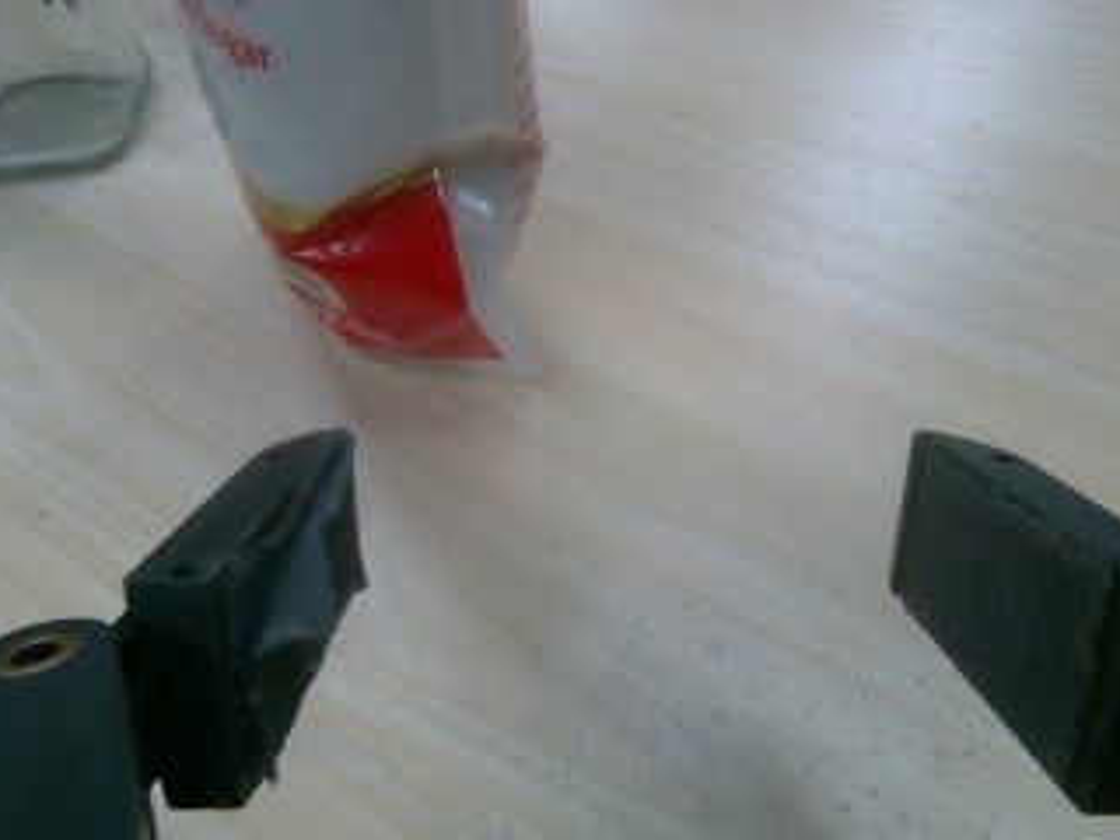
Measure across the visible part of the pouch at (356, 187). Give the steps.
Real size ≈ 5.5 cm
Endpoints: (243, 187), (533, 187)
Size in the image = 533 - 243 = 290 px
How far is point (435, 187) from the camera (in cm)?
13.7
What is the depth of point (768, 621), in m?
0.15
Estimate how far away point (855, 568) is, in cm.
15.5
